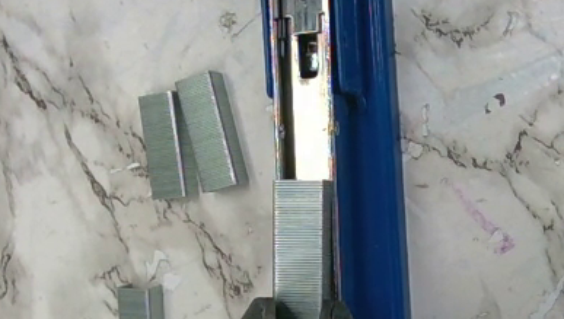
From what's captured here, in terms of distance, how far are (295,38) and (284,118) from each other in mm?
20

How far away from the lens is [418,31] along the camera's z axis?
176 millimetres

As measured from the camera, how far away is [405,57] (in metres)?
0.178

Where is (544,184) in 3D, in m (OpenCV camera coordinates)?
(0.070, 0.007, 0.163)

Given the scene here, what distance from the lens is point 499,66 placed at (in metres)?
0.168

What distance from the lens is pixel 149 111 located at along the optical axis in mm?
203

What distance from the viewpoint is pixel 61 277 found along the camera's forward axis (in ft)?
0.747

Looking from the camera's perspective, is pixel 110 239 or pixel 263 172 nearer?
pixel 263 172

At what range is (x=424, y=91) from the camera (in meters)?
0.176

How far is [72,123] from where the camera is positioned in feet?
0.733

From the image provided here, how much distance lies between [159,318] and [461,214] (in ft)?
0.343

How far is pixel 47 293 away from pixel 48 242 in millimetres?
19

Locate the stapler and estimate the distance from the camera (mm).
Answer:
(369,98), 172 mm

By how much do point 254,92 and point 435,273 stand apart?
0.076 m

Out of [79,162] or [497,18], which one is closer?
[497,18]

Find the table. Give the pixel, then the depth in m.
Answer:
(522,214), 0.166 m

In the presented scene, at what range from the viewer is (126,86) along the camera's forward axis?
0.215 m

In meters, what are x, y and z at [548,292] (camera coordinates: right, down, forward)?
(0.072, 0.036, 0.163)

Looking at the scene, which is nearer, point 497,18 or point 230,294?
point 497,18
